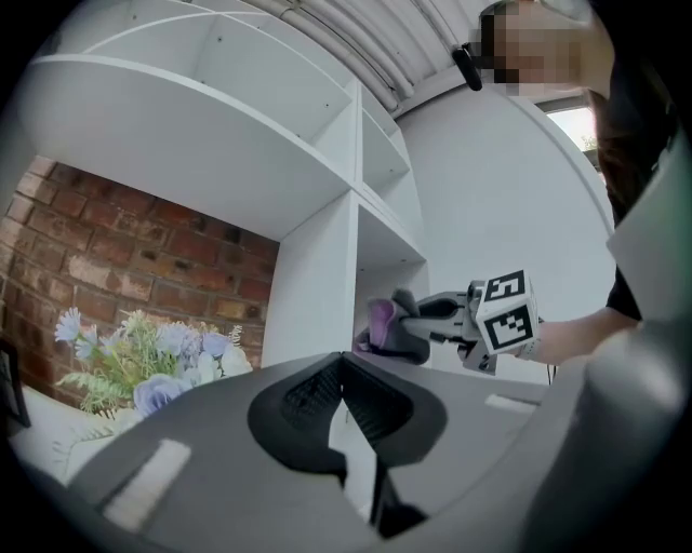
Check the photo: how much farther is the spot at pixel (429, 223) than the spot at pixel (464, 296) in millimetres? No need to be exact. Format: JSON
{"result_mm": 514}
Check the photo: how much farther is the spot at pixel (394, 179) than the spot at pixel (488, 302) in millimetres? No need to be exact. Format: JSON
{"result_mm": 361}
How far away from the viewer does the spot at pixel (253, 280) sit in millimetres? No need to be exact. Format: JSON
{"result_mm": 374}
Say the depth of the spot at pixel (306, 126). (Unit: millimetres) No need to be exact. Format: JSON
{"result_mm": 352}
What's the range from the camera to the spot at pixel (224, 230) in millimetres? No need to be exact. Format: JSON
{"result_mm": 334}
